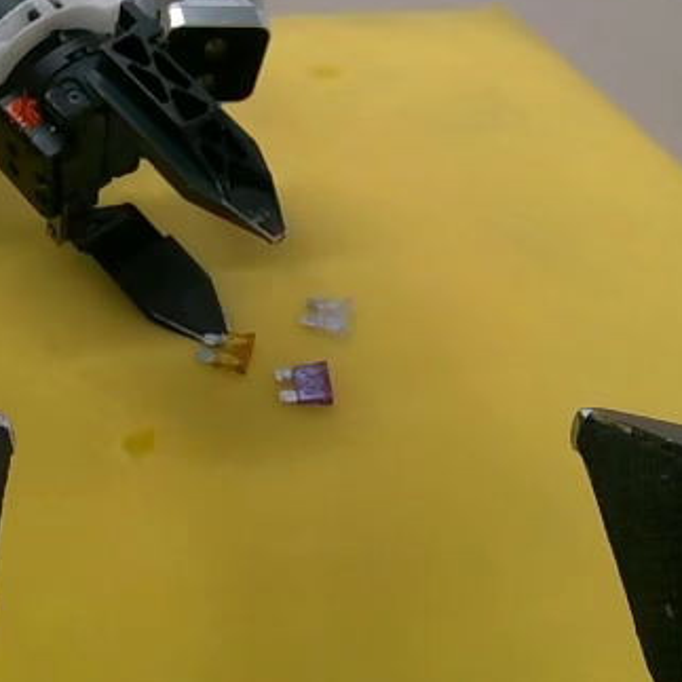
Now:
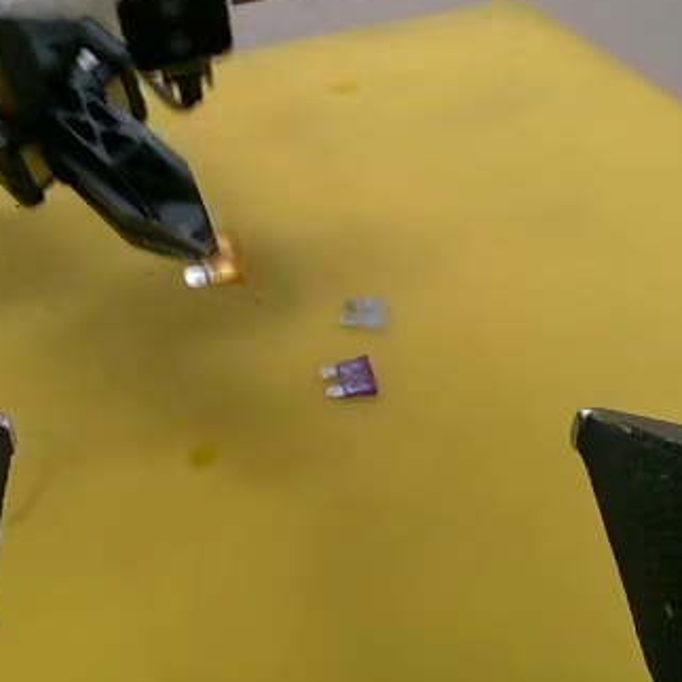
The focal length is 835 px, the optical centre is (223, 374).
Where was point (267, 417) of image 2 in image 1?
[214, 415]
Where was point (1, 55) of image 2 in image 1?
moved
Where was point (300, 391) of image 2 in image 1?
[253, 393]
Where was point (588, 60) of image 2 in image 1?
[572, 85]
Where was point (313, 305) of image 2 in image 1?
[274, 299]
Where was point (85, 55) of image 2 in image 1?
moved
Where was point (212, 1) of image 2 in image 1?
moved
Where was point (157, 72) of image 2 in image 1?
moved
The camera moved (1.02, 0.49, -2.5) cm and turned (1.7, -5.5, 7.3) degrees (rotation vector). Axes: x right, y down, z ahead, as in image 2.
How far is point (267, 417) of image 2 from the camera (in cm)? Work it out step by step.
In image 1: (214, 415)
Lens distortion: small
Without the rotation = (214, 415) rotated by (-1.7, 5.5, -7.3) degrees = (301, 436)
Disparity in x = 301 - 267 = 34 px
Pixels from centre = 301 - 223 = 78 px
Depth = (focal length · move right - pixels from centre · move ahead) / disparity = (835 · 1.02 - 78 · (-2.5)) / 34 = (851.7 - (-195)) / 34 = 1046.7 / 34 = 30.8 cm
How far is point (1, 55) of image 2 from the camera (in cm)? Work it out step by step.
In image 1: it moved, so can't triangulate
Depth by eye ≈ 24.7 cm
